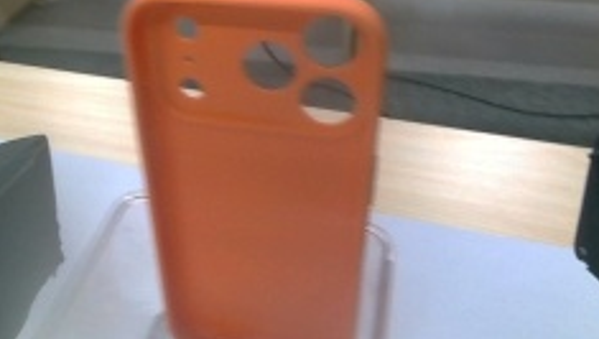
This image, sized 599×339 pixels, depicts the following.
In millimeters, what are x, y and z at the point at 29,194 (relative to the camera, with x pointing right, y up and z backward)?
(-39, -4, -79)

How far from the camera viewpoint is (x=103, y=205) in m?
0.296

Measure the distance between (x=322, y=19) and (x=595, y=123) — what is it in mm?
1498

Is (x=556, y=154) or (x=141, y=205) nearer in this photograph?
(x=141, y=205)

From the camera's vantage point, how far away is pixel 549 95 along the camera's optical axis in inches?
60.08

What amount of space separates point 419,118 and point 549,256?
122.3cm

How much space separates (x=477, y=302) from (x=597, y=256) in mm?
169

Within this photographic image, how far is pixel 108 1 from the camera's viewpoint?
186.0cm

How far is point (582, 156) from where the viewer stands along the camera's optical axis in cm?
35.6

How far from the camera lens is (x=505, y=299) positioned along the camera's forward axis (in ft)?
0.837

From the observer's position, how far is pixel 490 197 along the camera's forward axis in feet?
1.082

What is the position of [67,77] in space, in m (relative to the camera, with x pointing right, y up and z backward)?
(-0.181, 0.072, -0.418)

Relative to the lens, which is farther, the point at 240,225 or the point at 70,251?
the point at 70,251

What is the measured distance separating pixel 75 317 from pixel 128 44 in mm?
147

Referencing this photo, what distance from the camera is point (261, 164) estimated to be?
18.1 centimetres

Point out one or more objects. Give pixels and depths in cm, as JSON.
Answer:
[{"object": "case", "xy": [256, 197], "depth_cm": 18.9}]

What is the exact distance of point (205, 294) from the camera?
22.1 cm

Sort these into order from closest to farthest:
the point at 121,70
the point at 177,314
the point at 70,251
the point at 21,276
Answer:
the point at 21,276 → the point at 177,314 → the point at 70,251 → the point at 121,70
